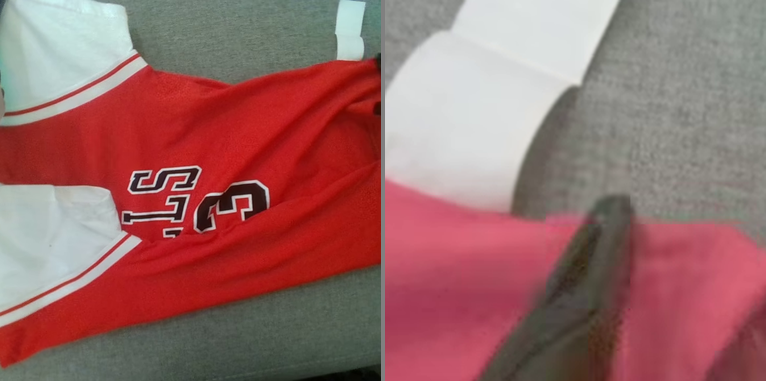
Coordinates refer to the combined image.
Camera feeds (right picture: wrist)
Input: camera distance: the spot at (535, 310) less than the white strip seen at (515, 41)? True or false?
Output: true
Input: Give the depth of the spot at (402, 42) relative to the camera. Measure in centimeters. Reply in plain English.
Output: From where the picture was taken, the spot at (402, 42) is about 12.0 cm away.
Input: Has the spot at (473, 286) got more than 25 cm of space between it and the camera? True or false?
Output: false
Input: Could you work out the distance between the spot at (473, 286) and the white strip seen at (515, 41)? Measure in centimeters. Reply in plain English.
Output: Straight-line distance, the spot at (473, 286) to the white strip seen at (515, 41): 4.3 cm.
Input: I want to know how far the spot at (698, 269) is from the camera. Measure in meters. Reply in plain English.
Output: The estimated depth of the spot at (698, 269) from the camera is 0.100 m.
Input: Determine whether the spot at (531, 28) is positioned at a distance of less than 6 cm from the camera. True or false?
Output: false
